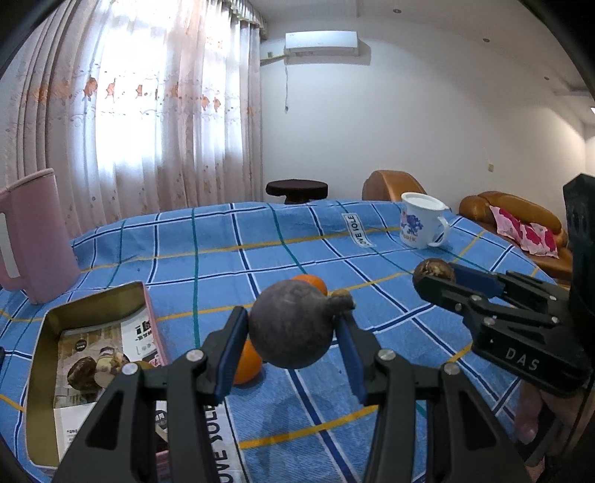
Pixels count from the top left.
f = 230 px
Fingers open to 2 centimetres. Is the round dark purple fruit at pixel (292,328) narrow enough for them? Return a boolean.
false
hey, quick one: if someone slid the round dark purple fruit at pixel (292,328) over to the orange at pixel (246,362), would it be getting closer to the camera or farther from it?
farther
